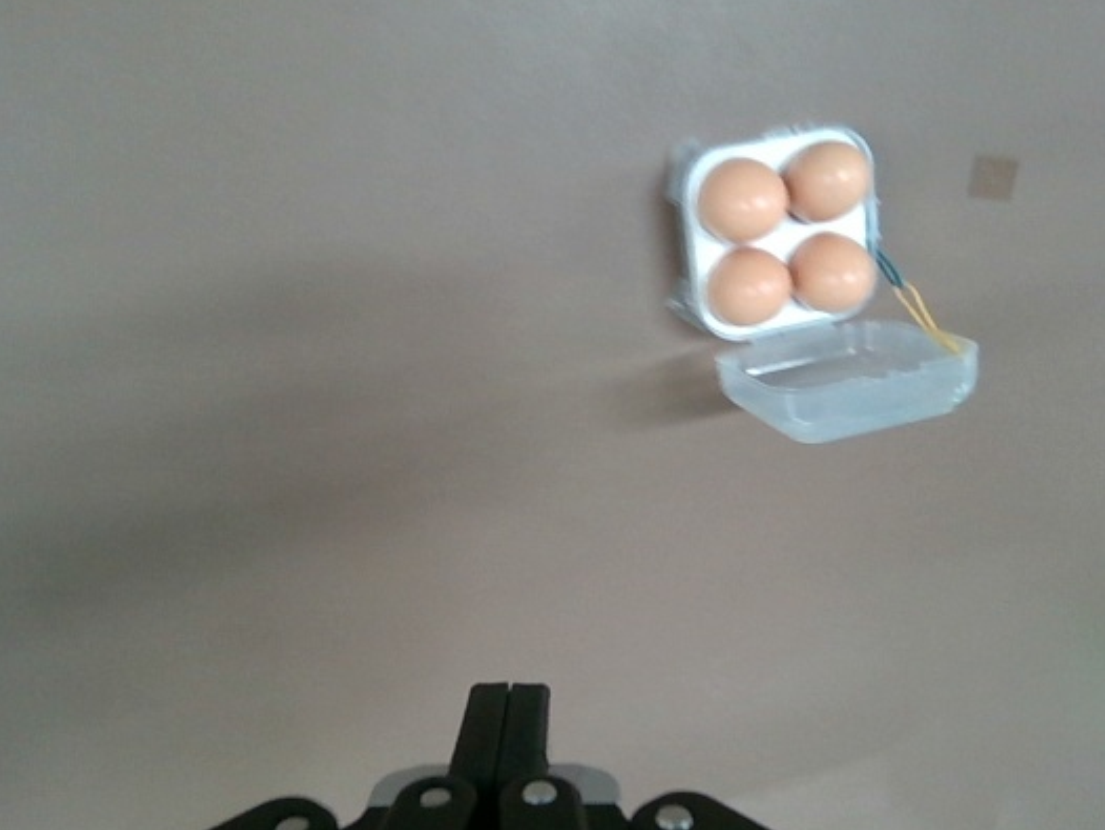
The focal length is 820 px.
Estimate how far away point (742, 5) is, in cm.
41.7
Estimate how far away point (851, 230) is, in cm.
42.8
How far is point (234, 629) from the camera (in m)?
0.48
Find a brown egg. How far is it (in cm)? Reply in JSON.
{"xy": [828, 177], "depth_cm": 40.0}
